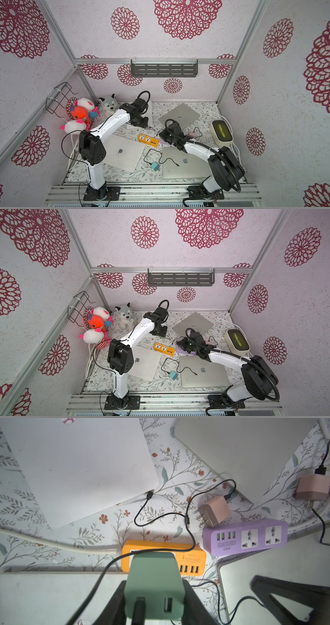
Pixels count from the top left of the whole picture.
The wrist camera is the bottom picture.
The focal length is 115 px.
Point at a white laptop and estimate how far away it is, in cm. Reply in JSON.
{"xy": [80, 468], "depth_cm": 19.0}
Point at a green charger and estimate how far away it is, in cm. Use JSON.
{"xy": [154, 584], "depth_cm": 7.6}
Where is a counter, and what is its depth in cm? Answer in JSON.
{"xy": [178, 471], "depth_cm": 21.5}
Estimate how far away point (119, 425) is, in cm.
18.6
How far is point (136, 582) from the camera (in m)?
0.078
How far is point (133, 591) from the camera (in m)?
0.073
